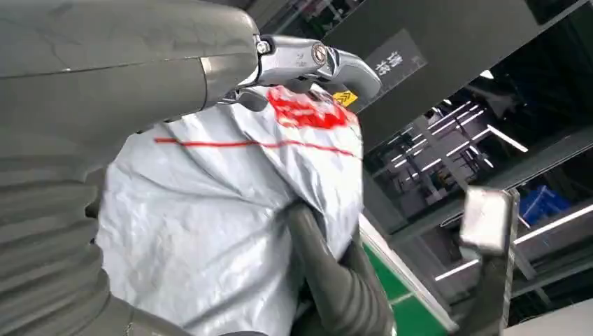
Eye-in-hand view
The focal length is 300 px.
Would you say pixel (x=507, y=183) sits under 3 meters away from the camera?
yep
